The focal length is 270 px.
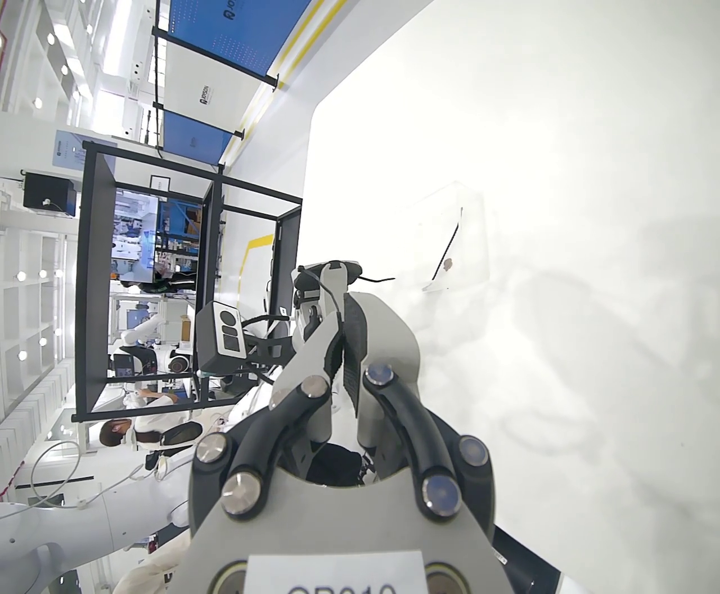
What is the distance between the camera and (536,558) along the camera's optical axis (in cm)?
20.5

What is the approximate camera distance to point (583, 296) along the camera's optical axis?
0.200 meters

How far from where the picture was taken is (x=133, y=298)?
10.816 ft

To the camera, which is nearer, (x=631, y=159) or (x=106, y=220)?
(x=631, y=159)

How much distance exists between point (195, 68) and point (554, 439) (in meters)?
3.811

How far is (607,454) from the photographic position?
7.01 inches

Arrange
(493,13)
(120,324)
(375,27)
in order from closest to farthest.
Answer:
(493,13), (375,27), (120,324)

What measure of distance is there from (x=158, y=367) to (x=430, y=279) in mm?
1657

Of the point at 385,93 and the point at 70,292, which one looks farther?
the point at 70,292

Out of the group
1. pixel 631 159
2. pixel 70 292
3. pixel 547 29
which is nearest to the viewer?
pixel 631 159

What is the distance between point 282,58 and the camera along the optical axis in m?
2.498

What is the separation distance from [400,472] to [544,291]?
0.227 m

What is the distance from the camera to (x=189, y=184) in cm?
394.3

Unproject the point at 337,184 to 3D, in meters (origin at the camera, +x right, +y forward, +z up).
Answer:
(-0.026, 0.523, 0.210)

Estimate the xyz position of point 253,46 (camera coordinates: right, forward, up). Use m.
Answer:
(-0.869, 2.298, 2.240)

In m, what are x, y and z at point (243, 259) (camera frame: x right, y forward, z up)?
(-1.352, 3.422, 0.416)

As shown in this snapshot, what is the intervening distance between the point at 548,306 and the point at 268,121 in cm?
351.2

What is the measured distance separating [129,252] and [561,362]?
4519 millimetres

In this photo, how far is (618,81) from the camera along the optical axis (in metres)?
0.181

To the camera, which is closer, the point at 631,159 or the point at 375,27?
the point at 631,159

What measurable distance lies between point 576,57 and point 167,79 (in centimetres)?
389.5

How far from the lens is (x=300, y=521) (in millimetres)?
53

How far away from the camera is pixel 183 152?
3.988m
